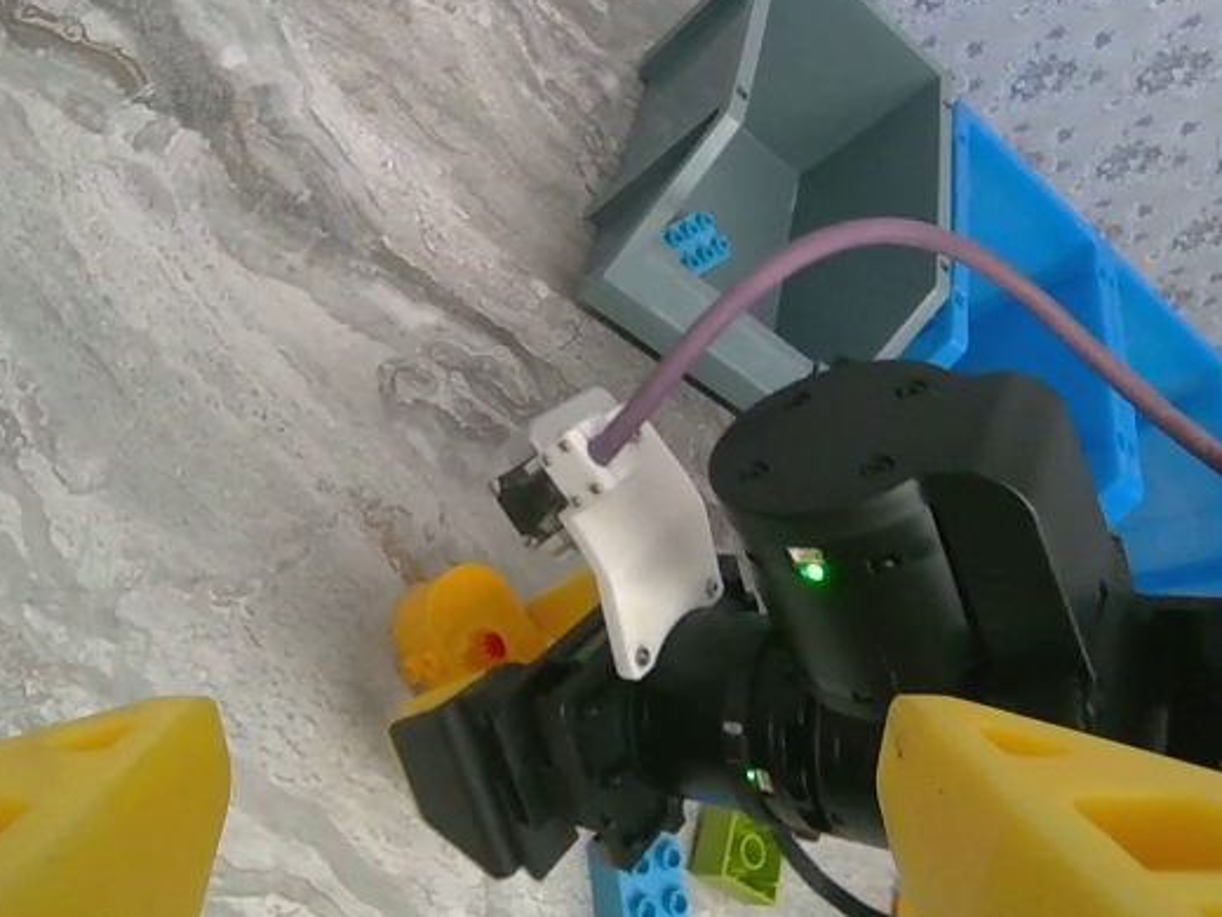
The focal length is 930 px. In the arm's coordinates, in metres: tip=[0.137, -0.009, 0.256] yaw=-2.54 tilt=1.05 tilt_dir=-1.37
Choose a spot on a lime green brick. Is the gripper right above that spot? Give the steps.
Lime green brick: at (734, 857)
Spot straight below the gripper: (97, 829)
Gap right in the image ≈ 0.246 m
Gap up in the image ≈ -0.004 m
Image right, in the arm's axes = (cos(yaw), sin(yaw)) = (cos(-2.54), sin(-2.54)) = (-0.824, -0.566)
Image up, in the arm's axes = (-sin(yaw), cos(yaw)) = (0.566, -0.824)
Move = gap right × image right + gap up × image up = 0.246 × (-0.824, -0.566) + (-0.004) × (0.566, -0.824) = (-0.205, -0.136) m
Goal = tip + move = (0.137, -0.009) + (-0.205, -0.136) = (-0.068, -0.145) m
Length of the move = √((-0.205)² + (-0.136)²) = 0.246 m
Lined up (within 0.02 m)? 0.246 ≥ 0.02, so no
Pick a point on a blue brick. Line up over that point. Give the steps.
Blue brick: at (640, 906)
Spot straight below the gripper: (97, 829)
Gap right in the image ≈ 0.189 m
Gap up in the image ≈ -0.022 m
Image right, in the arm's axes = (cos(yaw), sin(yaw)) = (cos(-2.54), sin(-2.54)) = (-0.824, -0.566)
Image up, in the arm's axes = (-sin(yaw), cos(yaw)) = (0.566, -0.824)
Move = gap right × image right + gap up × image up = 0.189 × (-0.824, -0.566) + (-0.022) × (0.566, -0.824) = (-0.168, -0.089) m
Goal = tip + move = (0.137, -0.009) + (-0.168, -0.089) = (-0.031, -0.098) m
Length of the move = √((-0.168)² + (-0.089)²) = 0.190 m
Already lined up (within 0.02 m)? 0.190 ≥ 0.02, so no
